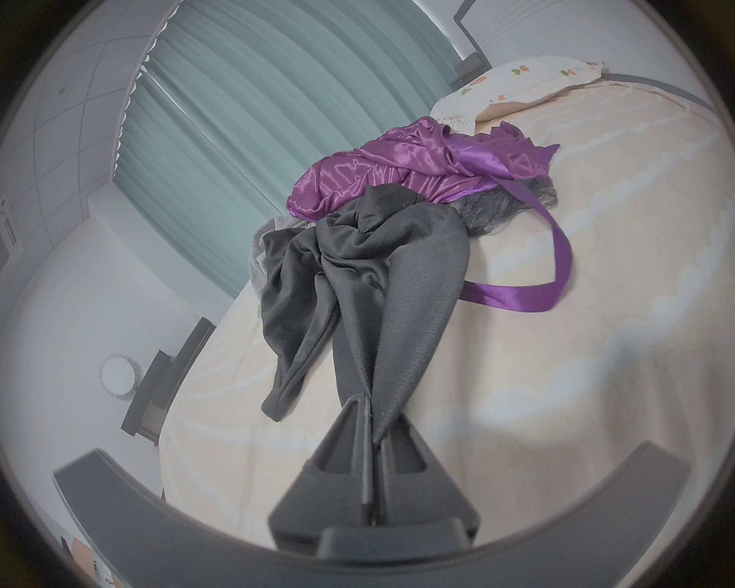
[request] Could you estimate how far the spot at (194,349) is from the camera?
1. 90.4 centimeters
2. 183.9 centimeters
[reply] 2
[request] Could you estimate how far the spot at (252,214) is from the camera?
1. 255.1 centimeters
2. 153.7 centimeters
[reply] 2
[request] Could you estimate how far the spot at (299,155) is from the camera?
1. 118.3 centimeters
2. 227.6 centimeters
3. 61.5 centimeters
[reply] 1
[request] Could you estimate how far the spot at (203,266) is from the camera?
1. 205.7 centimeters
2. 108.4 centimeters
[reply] 1
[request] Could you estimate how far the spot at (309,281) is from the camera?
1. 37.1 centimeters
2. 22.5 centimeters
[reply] 2
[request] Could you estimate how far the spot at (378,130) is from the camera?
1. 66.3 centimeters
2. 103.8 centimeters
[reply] 2
